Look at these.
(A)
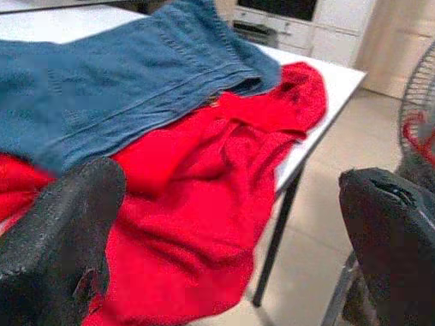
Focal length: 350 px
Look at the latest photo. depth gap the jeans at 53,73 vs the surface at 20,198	8.5 centimeters
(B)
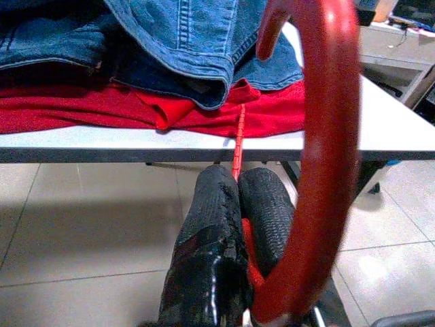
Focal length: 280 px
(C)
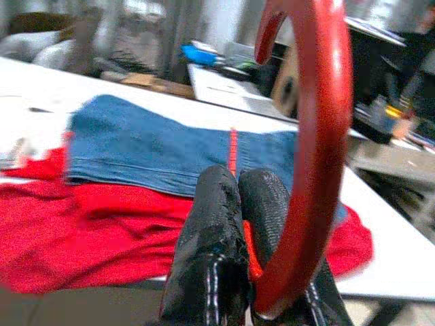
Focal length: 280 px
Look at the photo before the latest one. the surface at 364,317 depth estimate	87.3 centimeters
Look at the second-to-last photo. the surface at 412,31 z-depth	101.8 centimeters
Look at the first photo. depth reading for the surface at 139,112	31.8 centimeters
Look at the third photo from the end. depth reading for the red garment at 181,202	24.3 centimeters
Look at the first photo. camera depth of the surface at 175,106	35.5 centimeters
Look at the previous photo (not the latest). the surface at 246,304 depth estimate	5.8 centimeters
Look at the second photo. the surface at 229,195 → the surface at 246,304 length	2.6 centimeters
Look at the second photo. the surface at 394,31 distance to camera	99.9 centimeters
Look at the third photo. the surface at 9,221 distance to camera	24.3 centimeters
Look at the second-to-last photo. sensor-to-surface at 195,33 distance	25.4 centimeters
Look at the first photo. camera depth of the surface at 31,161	22.6 centimeters
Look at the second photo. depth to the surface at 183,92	24.9 centimeters
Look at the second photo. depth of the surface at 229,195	7.0 centimeters
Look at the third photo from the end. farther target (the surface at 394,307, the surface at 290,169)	The surface at 290,169
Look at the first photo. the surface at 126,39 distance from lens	42.9 centimeters
